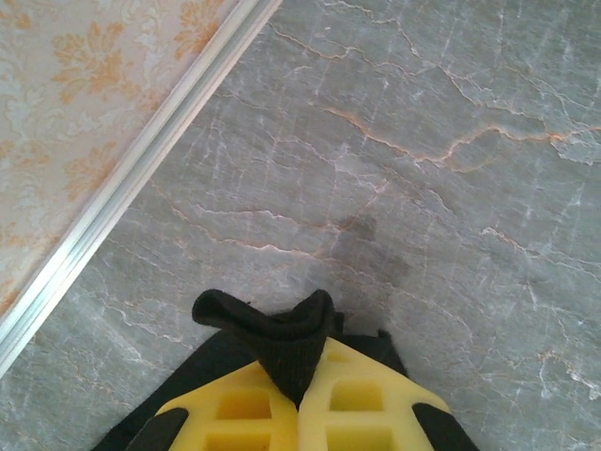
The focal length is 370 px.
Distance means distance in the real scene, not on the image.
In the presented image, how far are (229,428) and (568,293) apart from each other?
8.98 inches

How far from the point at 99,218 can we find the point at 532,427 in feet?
1.02

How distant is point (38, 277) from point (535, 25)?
379mm

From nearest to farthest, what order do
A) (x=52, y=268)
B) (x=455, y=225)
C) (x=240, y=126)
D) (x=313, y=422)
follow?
(x=313, y=422) → (x=455, y=225) → (x=240, y=126) → (x=52, y=268)

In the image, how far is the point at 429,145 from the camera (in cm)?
22.7

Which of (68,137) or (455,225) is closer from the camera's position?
(455,225)

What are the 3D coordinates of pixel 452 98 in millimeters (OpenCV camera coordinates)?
(96, -79, 225)

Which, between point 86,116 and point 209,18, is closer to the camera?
point 86,116

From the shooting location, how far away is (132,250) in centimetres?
25.5

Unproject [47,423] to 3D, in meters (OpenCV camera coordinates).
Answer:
(-0.179, 0.142, 0.264)

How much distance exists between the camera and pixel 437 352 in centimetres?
22.4

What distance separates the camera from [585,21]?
215mm

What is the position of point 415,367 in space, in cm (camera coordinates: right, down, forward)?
(7.4, 8.7, 22.6)

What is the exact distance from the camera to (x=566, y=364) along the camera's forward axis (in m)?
0.21

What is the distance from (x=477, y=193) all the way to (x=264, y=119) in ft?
0.46

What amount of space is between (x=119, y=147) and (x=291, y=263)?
17.4 centimetres

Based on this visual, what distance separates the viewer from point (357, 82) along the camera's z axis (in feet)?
0.77

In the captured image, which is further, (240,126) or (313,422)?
(240,126)

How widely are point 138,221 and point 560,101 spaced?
0.910 feet

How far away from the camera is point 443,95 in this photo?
22.6 cm

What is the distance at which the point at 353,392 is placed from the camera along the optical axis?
0.07m

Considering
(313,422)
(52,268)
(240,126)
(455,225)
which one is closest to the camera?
(313,422)

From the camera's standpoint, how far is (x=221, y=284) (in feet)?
0.81
